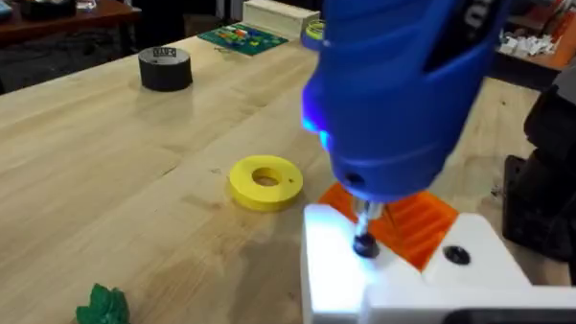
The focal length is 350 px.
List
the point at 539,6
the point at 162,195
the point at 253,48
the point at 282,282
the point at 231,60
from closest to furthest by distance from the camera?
the point at 282,282, the point at 162,195, the point at 231,60, the point at 253,48, the point at 539,6

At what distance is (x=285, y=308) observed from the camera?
30.6 cm

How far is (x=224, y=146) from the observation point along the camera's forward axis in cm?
49.2

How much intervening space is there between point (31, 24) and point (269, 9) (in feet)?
2.436

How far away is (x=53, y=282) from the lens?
0.298 metres

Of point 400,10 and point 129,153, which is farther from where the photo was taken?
point 129,153

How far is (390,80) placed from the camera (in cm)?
10.3

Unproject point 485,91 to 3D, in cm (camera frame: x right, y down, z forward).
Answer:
(44.7, -16.0, 78.9)

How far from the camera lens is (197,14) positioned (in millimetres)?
2542

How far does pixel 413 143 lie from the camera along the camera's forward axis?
11.6 cm

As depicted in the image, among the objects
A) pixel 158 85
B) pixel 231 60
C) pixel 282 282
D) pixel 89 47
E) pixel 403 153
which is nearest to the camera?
pixel 403 153

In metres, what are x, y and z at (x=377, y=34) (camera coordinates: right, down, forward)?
(0.026, -0.037, 0.101)

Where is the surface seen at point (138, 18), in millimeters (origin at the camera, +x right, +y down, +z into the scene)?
(-562, -539, 1312)

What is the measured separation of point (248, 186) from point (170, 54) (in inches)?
13.65

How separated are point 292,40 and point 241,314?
2.481 feet

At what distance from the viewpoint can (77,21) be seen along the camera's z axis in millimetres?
1144

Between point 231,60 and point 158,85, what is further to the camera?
point 231,60

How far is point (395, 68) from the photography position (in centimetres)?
10.2

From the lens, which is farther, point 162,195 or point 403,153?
point 162,195

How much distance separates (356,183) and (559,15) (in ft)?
6.639

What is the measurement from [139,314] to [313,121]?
0.810 ft

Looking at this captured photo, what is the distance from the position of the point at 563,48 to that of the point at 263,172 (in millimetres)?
1745

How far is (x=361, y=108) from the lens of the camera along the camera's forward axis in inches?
4.35
